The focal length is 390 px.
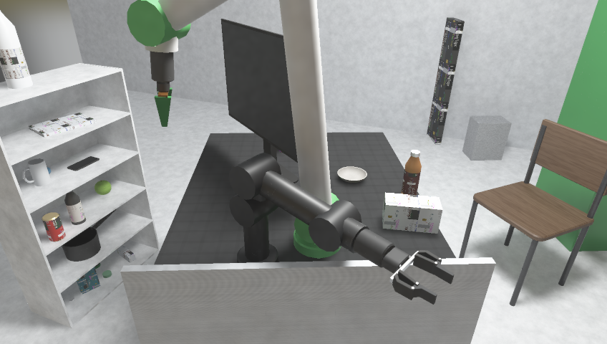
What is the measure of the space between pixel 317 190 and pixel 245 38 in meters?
0.646

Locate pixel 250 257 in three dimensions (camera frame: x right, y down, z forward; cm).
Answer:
(-13.8, 22.2, 101.2)

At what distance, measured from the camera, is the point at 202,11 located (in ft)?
3.004

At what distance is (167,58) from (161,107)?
129 millimetres

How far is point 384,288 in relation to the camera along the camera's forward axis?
0.924m

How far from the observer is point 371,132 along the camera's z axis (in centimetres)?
188.3

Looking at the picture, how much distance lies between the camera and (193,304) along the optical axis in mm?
922

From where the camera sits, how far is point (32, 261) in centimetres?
175.9

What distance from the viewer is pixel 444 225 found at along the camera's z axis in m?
2.698

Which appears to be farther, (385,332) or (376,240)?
(385,332)

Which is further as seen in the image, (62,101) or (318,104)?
(62,101)

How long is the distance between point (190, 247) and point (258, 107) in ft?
1.804

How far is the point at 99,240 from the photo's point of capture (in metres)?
2.075

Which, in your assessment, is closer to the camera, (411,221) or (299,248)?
(299,248)

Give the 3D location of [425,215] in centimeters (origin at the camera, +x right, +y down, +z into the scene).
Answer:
(36.2, 12.9, 115.9)

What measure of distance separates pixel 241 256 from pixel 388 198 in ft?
1.554

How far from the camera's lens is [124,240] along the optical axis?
2.146 meters
